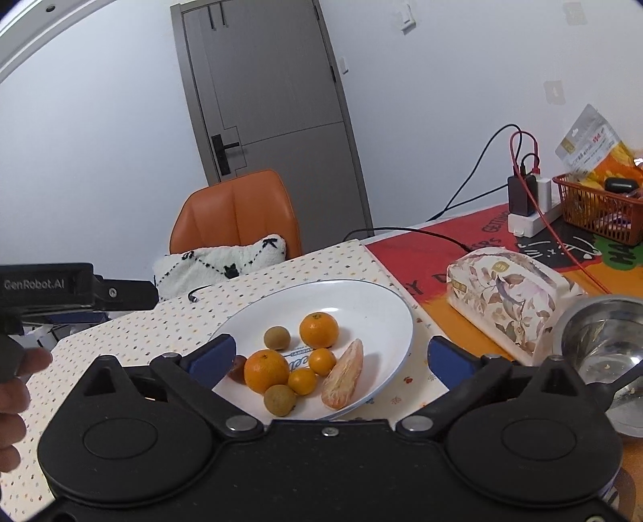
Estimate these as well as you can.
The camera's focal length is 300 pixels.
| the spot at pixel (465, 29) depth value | 0.577 meters |
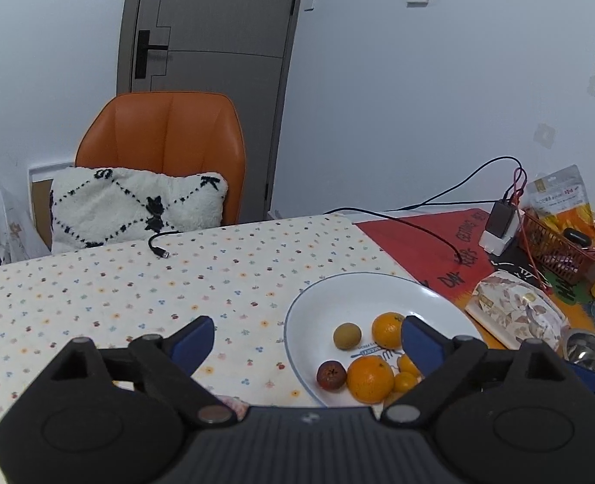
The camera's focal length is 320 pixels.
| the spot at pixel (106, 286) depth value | 0.337 meters |
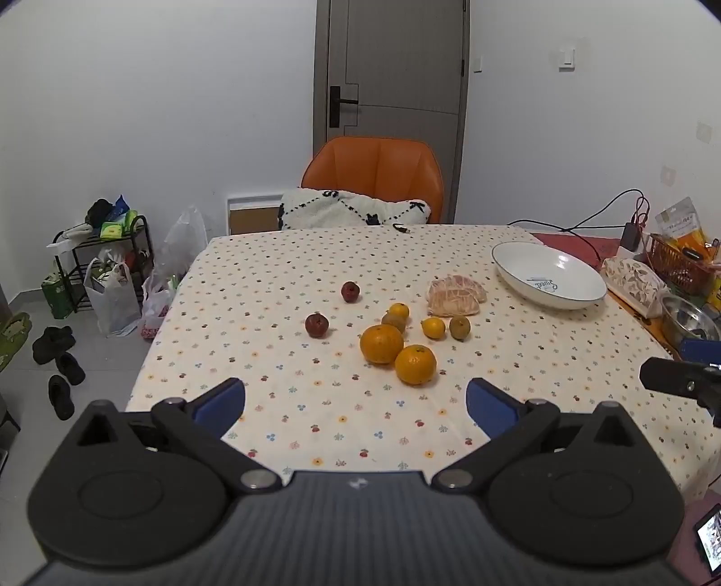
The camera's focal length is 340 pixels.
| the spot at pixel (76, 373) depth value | 1.139 meters |
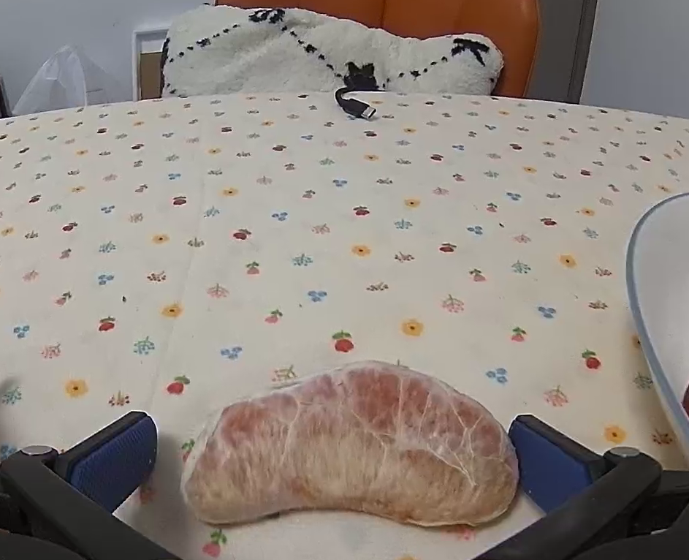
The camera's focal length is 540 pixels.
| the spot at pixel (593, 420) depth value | 0.160 meters |
